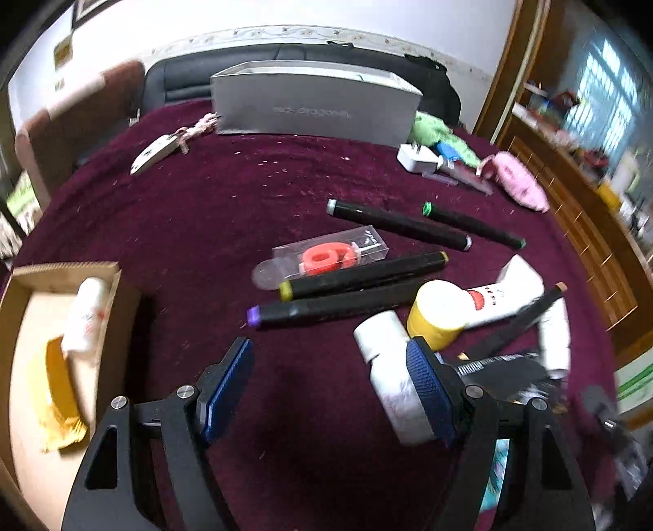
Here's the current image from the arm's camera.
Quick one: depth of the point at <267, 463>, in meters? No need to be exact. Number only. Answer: 0.11
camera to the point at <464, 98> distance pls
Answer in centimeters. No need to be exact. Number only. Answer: 112
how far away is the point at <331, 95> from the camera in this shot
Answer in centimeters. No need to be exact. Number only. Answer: 26
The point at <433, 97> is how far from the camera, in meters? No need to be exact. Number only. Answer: 1.02
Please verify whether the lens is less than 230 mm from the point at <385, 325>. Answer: Yes.
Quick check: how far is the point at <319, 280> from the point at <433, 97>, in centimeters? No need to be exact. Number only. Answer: 142
